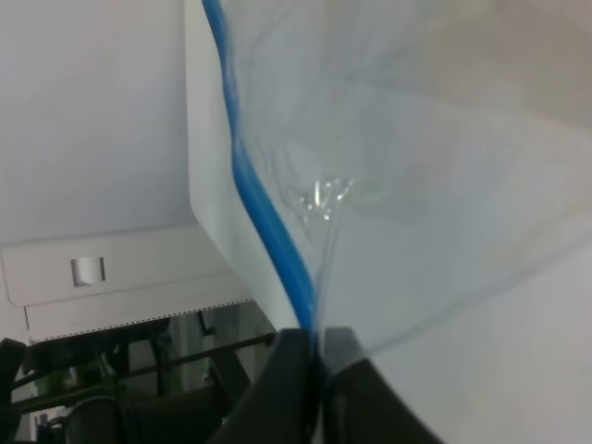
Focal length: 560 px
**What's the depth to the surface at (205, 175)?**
657 millimeters.

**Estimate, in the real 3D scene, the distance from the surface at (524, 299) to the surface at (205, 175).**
453 millimeters.

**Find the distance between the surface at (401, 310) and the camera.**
350 millimeters.

